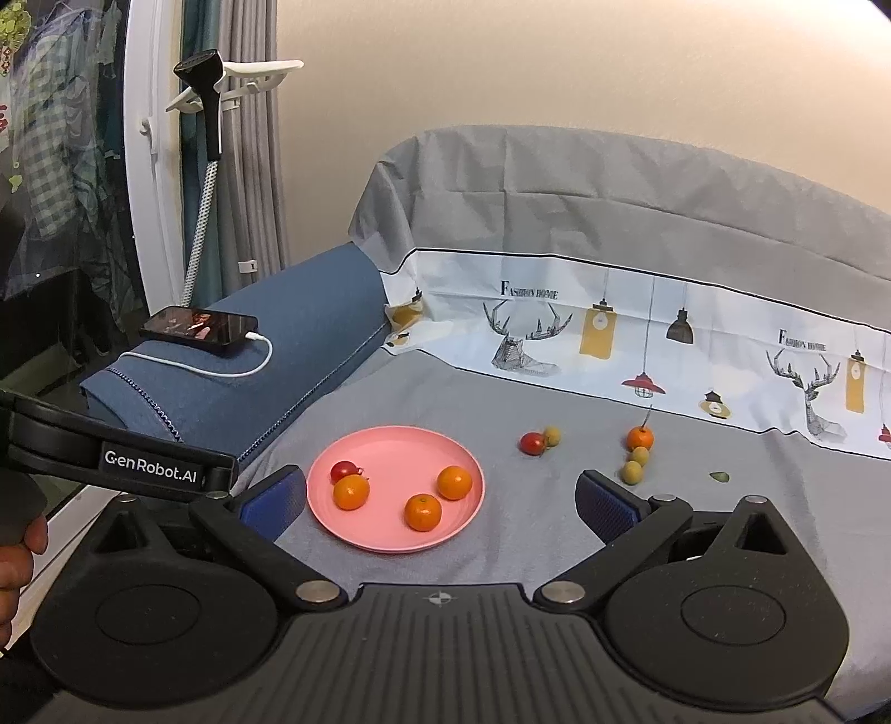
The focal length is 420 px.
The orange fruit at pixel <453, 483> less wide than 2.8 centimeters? nope
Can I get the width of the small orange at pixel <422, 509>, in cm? 3.7 centimeters
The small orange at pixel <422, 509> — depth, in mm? 404 millimeters
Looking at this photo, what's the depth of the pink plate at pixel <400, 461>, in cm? 50.1 centimeters
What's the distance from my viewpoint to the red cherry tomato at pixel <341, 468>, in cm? 45.6 centimeters
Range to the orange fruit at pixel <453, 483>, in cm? 44.4 centimeters
